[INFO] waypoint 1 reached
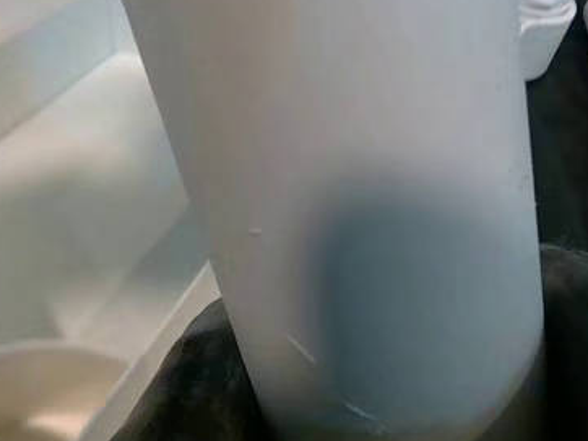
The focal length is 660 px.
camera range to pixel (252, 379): 7.0 centimeters
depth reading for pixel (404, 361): 6.1 centimeters
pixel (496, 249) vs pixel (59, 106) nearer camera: pixel (496, 249)
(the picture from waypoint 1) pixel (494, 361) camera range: 6.3 centimeters
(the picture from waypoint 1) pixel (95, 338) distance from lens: 22.6 centimeters
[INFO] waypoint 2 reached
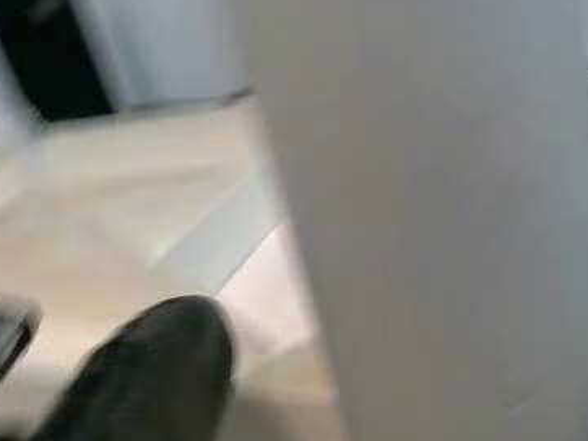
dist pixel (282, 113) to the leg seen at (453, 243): 2.1 centimeters
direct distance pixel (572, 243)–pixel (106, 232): 41.5 centimeters
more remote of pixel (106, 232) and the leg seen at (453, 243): pixel (106, 232)
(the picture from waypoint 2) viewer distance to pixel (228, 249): 41.0 centimeters
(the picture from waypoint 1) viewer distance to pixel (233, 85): 5.6 centimeters
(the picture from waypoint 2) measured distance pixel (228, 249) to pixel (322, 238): 34.3 centimeters
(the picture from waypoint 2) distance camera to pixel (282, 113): 6.6 centimeters
